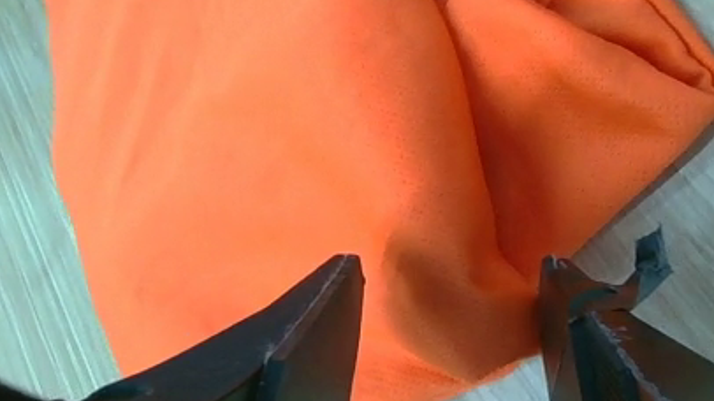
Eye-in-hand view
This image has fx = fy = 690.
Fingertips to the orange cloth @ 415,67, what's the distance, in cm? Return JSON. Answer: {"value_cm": 4.8}
